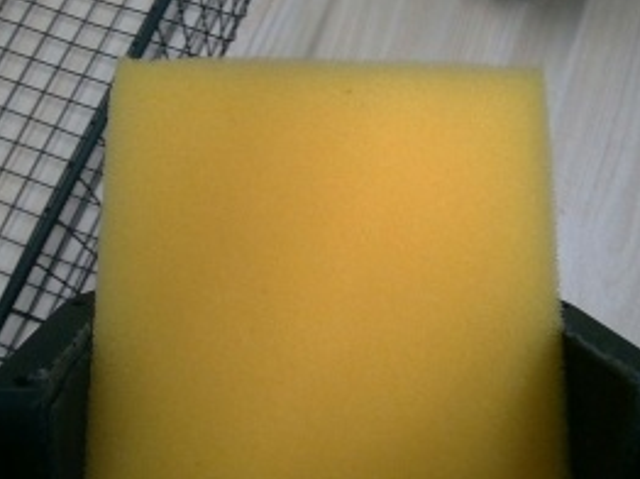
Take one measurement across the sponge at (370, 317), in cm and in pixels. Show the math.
True size ≈ 6.6 cm
Opposite edges: (96, 317), (558, 317)
Size in pixels = 558 - 96 = 462 px
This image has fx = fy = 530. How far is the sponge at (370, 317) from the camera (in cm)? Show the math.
Distance from the camera = focal length · true size / size in pixels = 530 · 6.6 / 462 = 7.6 cm
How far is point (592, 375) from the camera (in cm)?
7.2
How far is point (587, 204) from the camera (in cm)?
22.1
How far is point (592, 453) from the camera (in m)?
0.072
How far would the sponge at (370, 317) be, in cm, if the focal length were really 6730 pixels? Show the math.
Distance from the camera = focal length · true size / size in pixels = 6730 · 6.6 / 462 = 96.1 cm
